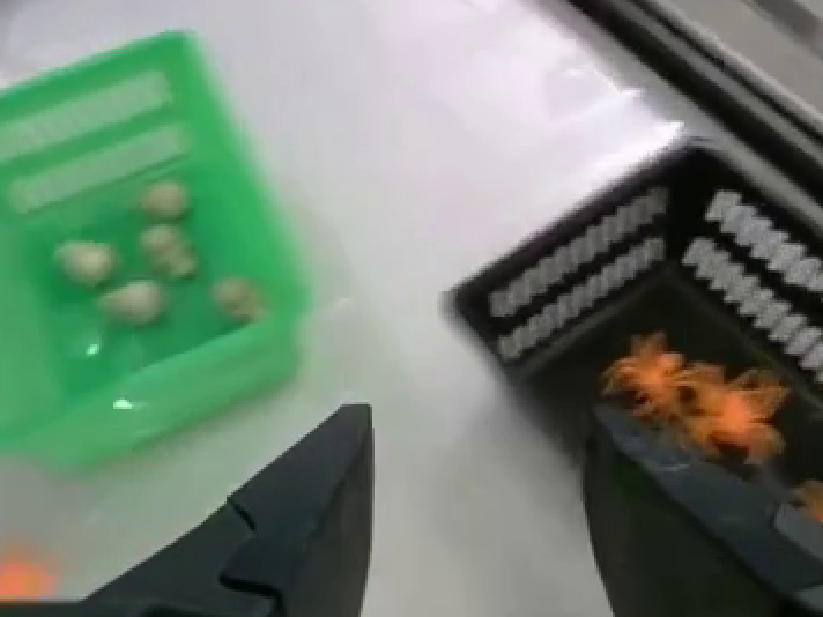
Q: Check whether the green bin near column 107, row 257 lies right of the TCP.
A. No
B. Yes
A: A. No
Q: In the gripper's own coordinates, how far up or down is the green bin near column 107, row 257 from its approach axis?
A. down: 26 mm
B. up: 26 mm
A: A. down: 26 mm
